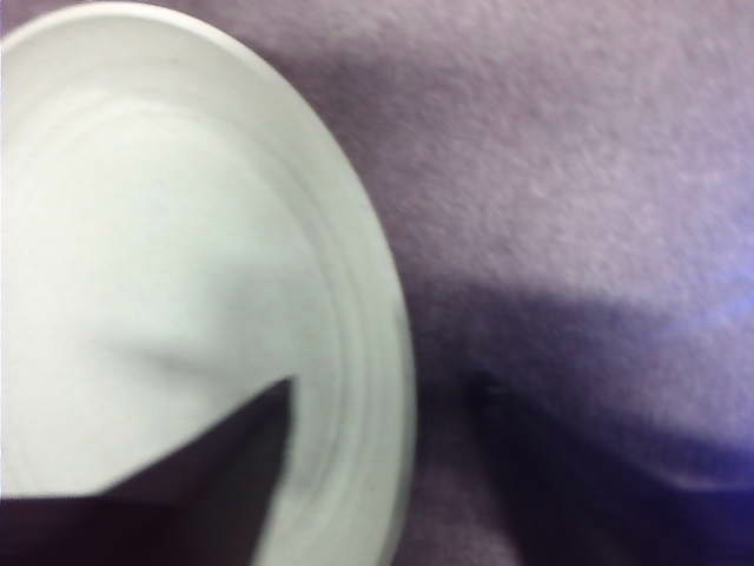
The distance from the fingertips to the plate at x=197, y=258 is 77 millimetres.
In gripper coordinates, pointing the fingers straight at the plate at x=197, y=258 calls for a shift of 59 millimetres to the left and 20 millimetres up.
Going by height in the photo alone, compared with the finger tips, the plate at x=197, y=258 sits higher.
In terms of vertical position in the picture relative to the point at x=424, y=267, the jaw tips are further down.
